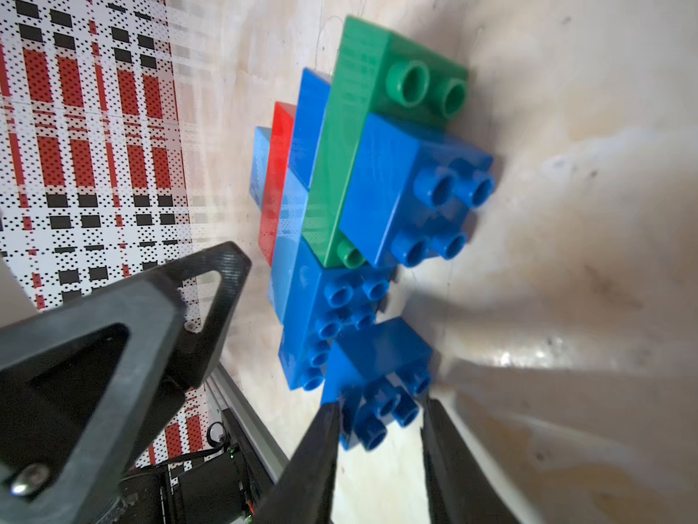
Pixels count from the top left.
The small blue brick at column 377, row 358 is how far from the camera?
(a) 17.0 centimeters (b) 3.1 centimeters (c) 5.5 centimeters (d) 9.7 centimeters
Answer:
d
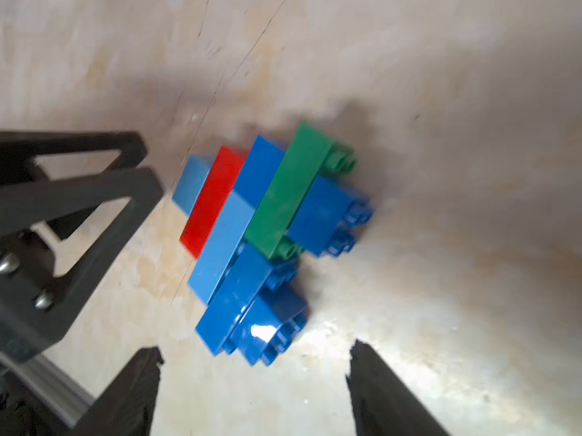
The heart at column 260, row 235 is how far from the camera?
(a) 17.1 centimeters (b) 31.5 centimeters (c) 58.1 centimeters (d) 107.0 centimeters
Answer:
a
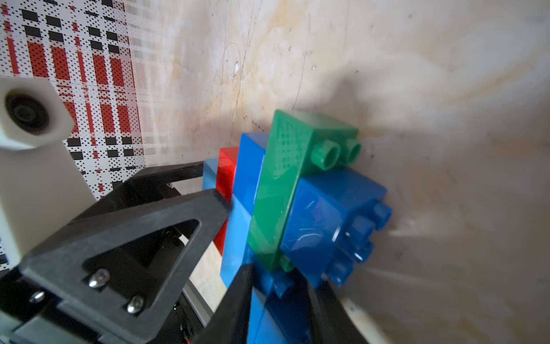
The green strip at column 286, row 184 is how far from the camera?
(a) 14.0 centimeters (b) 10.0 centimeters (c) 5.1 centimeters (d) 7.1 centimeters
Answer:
d
